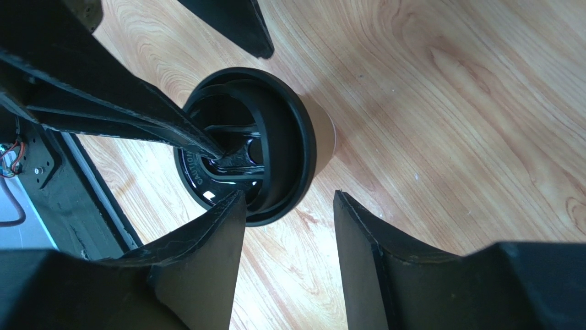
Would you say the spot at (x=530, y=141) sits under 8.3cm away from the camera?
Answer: no
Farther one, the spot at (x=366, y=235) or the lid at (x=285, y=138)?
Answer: That's the lid at (x=285, y=138).
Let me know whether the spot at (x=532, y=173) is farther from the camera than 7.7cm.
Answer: yes
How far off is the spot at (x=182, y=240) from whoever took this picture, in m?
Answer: Estimated at 0.085m.
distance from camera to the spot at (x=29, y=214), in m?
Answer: Roughly 0.447m from the viewpoint.
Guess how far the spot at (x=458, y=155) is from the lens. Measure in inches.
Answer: It's about 7.9in away.
